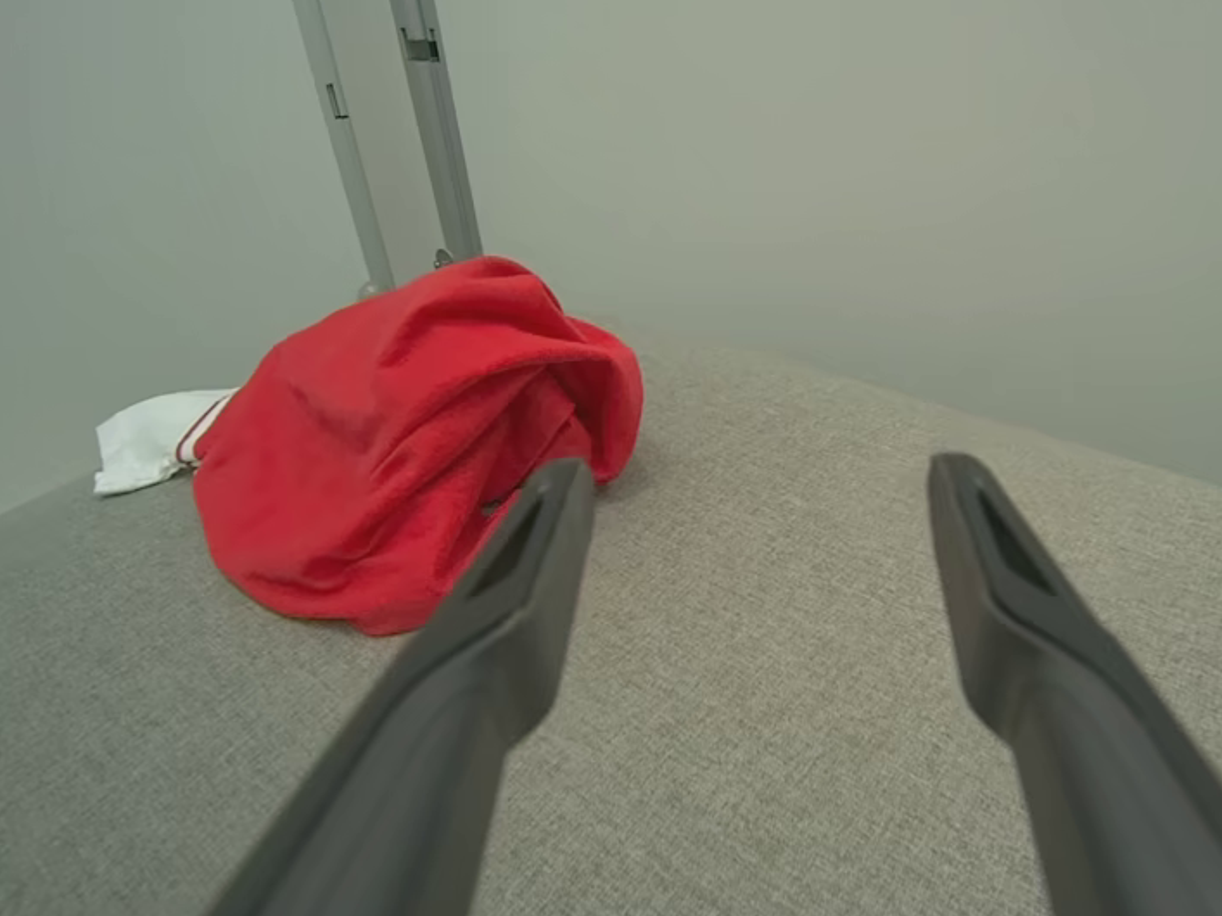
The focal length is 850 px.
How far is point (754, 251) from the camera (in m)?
0.728
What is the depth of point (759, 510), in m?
0.328
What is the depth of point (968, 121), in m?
0.587
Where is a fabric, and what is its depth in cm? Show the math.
Location: (448, 384)
Edges: (230, 575), (567, 318)
Span in the image = √((567 - 230)² + (575 - 318)²) = 424 px
True span ≈ 15.2 cm
Distance from the camera = focal length × true span / span in the image = 850 × 15.2 / 424 = 30.5 cm
